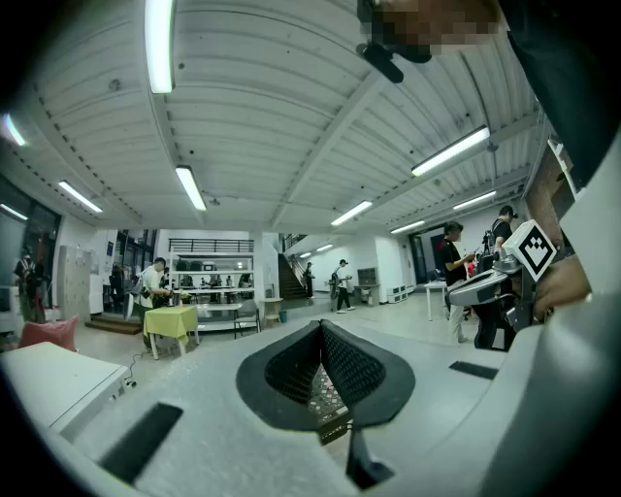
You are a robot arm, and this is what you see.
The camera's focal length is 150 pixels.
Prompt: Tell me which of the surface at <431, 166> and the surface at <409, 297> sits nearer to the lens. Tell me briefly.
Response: The nearer one is the surface at <431, 166>.

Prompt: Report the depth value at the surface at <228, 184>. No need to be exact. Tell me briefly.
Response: That's 2.3 m.

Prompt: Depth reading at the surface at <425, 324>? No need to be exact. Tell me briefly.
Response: 2.3 m from the camera.

